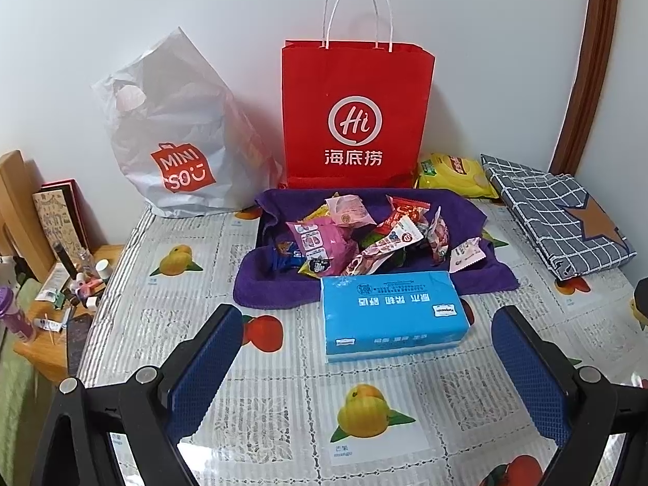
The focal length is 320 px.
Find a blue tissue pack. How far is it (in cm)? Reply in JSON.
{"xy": [391, 317], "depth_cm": 31.3}
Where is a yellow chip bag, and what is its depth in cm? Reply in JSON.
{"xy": [451, 173], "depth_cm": 60.0}
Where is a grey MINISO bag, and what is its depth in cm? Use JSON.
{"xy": [177, 139], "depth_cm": 38.4}
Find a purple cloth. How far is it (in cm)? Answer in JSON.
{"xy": [281, 283], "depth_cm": 36.1}
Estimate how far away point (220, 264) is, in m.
0.419
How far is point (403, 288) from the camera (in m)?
0.342
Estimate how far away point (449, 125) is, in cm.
64.9
